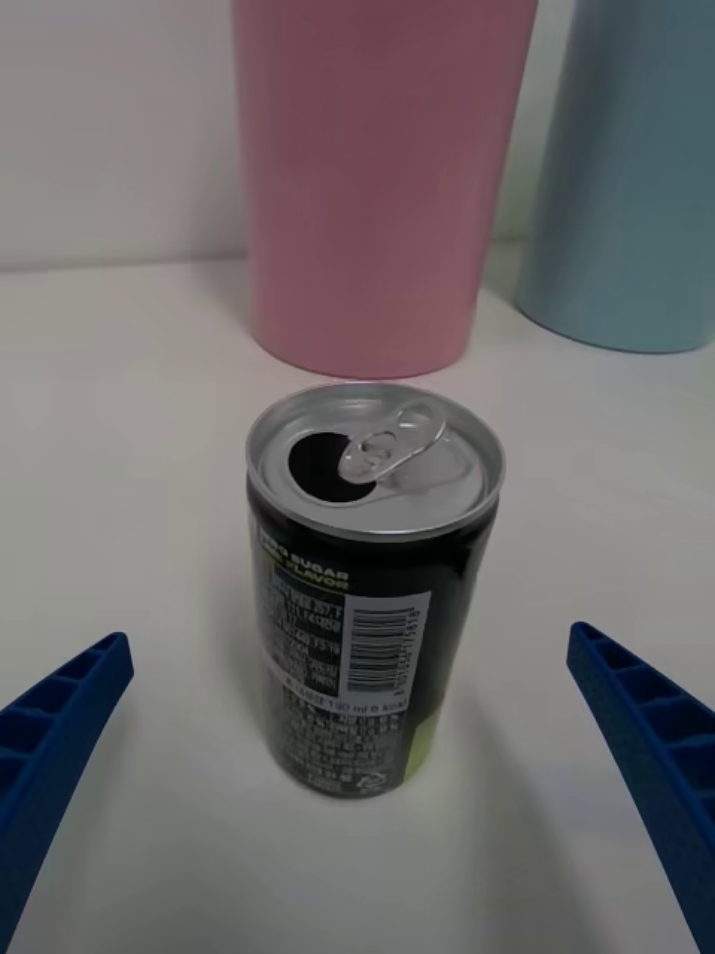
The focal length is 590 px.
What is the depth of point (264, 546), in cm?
11.5
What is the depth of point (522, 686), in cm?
19.1
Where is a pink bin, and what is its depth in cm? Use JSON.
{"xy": [380, 178], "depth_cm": 28.9}
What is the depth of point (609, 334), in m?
0.410
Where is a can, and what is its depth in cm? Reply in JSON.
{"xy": [365, 598], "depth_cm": 10.9}
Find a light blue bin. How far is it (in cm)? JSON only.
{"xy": [632, 178], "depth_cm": 35.3}
